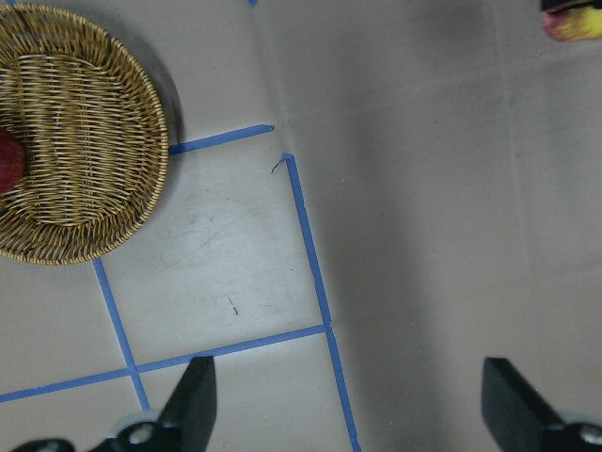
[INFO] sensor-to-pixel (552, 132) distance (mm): 468
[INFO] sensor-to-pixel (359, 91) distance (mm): 455
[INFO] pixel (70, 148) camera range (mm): 453
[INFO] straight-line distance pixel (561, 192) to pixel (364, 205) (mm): 219
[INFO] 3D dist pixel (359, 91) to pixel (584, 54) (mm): 240
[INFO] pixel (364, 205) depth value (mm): 477
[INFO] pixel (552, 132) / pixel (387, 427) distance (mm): 389
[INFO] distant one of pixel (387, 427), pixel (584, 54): pixel (387, 427)
